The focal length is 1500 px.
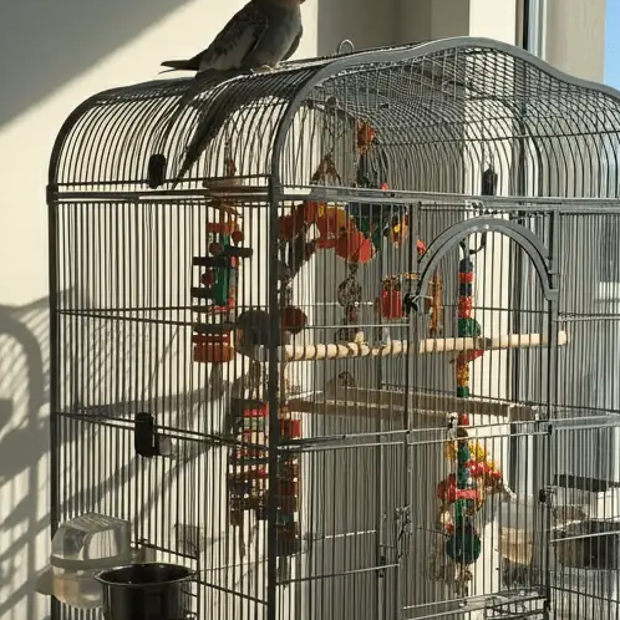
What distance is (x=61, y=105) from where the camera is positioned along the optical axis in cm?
262

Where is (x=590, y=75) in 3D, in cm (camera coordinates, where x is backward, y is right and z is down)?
(-297, 55, -46)

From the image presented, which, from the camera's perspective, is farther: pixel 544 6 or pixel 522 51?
pixel 544 6

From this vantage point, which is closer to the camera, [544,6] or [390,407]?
[390,407]

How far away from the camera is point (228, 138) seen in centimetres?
242

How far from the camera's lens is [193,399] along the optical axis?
9.02ft

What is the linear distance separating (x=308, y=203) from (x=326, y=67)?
0.26 m

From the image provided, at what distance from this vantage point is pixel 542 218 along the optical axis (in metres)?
2.68

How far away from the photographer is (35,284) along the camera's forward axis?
2.60 metres

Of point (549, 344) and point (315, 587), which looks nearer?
point (549, 344)

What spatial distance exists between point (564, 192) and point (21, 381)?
1.05m

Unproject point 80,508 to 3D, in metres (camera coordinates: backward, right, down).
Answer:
(-2.60, -0.40, 0.35)

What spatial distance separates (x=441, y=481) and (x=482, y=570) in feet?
1.52

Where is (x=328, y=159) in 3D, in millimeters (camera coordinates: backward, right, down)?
(-2431, 29, -240)

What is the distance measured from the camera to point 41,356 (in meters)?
2.61

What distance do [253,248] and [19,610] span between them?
755 mm

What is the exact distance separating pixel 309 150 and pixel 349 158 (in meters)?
0.10

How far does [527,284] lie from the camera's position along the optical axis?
2820 mm

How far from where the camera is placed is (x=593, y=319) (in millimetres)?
2478

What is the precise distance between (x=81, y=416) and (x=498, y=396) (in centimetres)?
86

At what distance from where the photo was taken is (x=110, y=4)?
2.66 metres
